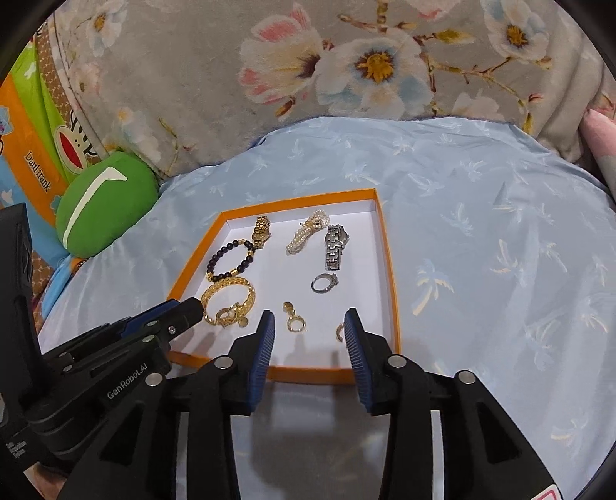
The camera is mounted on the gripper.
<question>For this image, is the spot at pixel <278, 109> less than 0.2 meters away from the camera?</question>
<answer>No.</answer>
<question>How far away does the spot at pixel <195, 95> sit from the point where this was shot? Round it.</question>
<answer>About 37 centimeters.</answer>
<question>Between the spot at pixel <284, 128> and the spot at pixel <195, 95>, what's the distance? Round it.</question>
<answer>About 21 centimeters.</answer>
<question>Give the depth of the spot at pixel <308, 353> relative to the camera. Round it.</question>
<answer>About 17 centimeters.</answer>
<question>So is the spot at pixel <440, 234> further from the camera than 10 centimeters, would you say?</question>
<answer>Yes.</answer>
